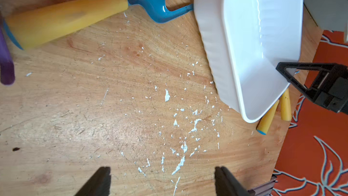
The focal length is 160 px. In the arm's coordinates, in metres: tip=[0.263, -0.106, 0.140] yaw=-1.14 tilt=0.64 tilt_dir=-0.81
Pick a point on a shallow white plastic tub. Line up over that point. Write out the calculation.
Shallow white plastic tub: at (252, 29)
Where the gripper would land: (100, 102)
Gap right in the picture ≈ 0.303 m
Gap up in the picture ≈ 0.081 m
Picture right, in the arm's axes = (cos(yaw), sin(yaw)) = (cos(-1.14), sin(-1.14)) = (0.418, -0.909)
Picture up, in the arm's axes = (-sin(yaw), cos(yaw)) = (0.909, 0.418)
Move = gap right × picture right + gap up × picture up = 0.303 × (0.418, -0.909) + 0.081 × (0.909, 0.418) = (0.200, -0.242) m
Target = tip + move = (0.263, -0.106) + (0.200, -0.242) = (0.463, -0.348) m
Distance to move = √(0.200² + (-0.242)²) = 0.314 m
Lined up before the move (within 0.02 m)? 0.314 ≥ 0.02, so no
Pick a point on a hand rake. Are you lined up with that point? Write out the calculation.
Hand rake: at (76, 17)
Where the gripper would land: (100, 102)
Gap right in the picture ≈ -0.018 m
Gap up in the picture ≈ 0.088 m
Picture right, in the arm's axes = (cos(yaw), sin(yaw)) = (cos(-1.14), sin(-1.14)) = (0.418, -0.909)
Picture up, in the arm's axes = (-sin(yaw), cos(yaw)) = (0.909, 0.418)
Move = gap right × picture right + gap up × picture up = -0.018 × (0.418, -0.909) + 0.088 × (0.909, 0.418) = (0.072, 0.053) m
Target = tip + move = (0.263, -0.106) + (0.072, 0.053) = (0.335, -0.053) m
Distance to move = √(0.072² + 0.053²) = 0.089 m
Lined up (within 0.02 m)? 0.089 ≥ 0.02, so no
